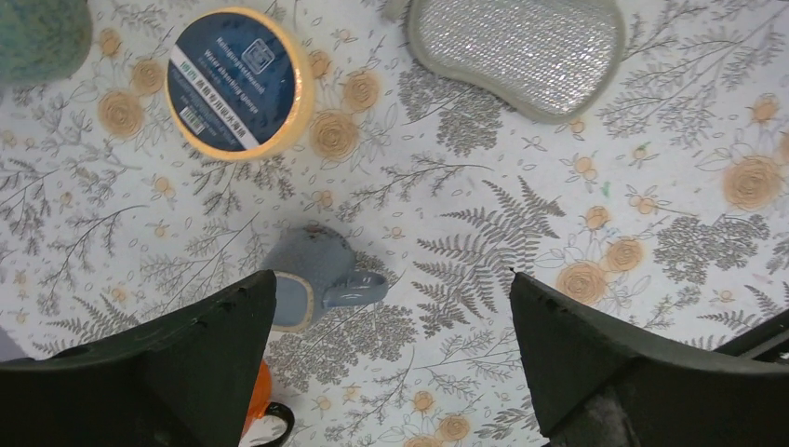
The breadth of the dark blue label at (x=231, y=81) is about 94 mm.
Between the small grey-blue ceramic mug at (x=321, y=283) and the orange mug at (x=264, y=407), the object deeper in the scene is the orange mug.
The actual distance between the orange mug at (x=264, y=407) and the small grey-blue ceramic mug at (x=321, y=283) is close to 169 mm.
